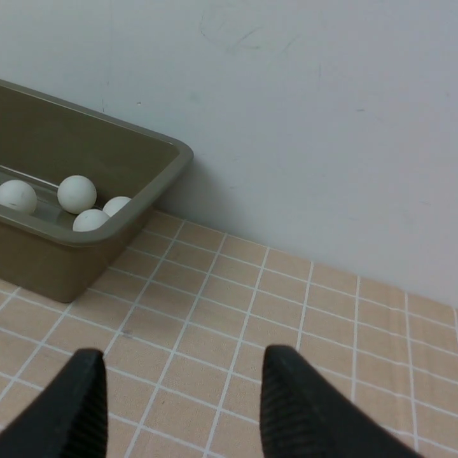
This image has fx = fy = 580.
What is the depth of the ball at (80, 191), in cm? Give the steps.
True size: about 4.0 cm
Edge pixels: (58, 202), (93, 185)
Size in pixels = sqrt((93 - 58)^2 + (202 - 185)^2) = 39 px
Distance = focal length * true size / size in pixels = 580 * 4.0 / 39 = 59.5 cm
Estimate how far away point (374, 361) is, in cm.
49.4
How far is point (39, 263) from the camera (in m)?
0.46
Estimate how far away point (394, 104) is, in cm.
51.1
